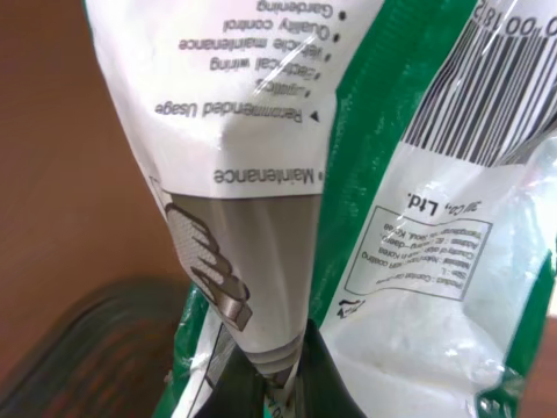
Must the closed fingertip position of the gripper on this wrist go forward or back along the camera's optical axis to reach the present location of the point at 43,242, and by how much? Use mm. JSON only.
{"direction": "forward", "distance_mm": 347}

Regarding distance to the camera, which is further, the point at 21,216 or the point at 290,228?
the point at 21,216

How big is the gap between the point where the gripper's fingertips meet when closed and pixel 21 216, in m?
0.455

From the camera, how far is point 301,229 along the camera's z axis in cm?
8.1

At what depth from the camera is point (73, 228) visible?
460 mm

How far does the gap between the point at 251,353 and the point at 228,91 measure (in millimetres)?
53

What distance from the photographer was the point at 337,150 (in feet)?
0.458

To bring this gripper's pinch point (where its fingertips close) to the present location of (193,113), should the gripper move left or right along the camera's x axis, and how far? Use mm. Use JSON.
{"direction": "left", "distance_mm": 17}

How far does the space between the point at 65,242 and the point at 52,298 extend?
0.221 feet

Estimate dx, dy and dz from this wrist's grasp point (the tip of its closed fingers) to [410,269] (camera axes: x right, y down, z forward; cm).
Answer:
(5.1, -1.0, 5.1)

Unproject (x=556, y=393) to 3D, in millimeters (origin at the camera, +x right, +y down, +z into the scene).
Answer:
(376, 249, 498)

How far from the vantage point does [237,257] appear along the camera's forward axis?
0.080m

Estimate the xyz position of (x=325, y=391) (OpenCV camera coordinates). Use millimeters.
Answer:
(8, 31, 64)

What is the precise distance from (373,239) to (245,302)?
3.06 inches

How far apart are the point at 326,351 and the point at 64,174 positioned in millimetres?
478

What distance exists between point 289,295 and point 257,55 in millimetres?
50

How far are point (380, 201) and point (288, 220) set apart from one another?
0.074 meters

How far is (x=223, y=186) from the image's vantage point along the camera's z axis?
0.249 ft

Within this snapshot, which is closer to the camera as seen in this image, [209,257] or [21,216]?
[209,257]

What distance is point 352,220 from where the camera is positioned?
0.146 metres

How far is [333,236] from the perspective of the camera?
147mm

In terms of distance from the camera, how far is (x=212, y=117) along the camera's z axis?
7.4cm

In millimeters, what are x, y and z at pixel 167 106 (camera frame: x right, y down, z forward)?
(-22, -20, 75)

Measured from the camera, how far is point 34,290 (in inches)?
16.72

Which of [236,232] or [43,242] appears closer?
[236,232]
